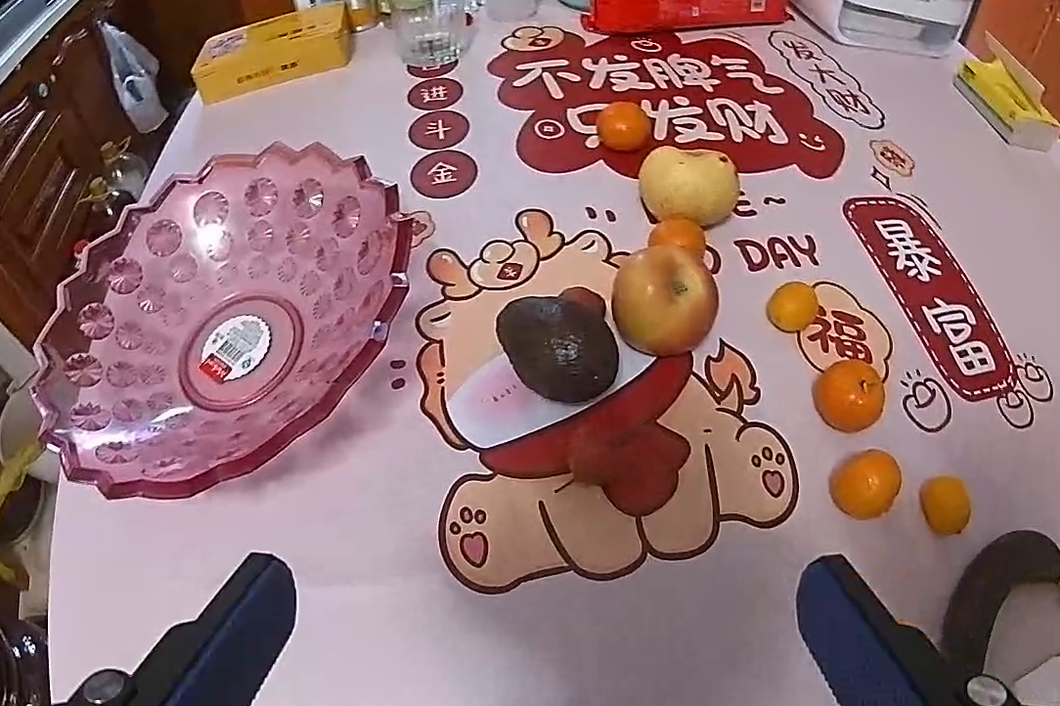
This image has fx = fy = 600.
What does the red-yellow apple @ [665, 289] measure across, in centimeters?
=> 6.3
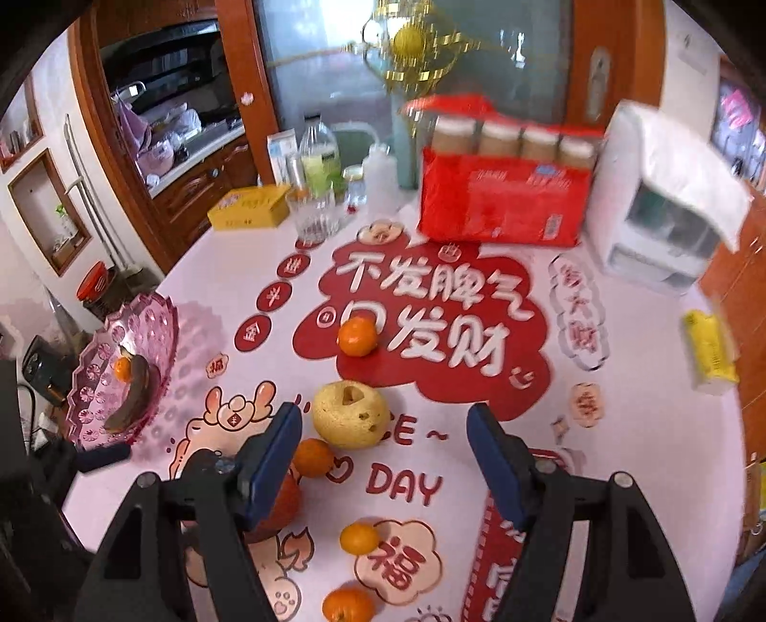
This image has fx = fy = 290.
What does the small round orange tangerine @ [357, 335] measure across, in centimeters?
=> 4.4
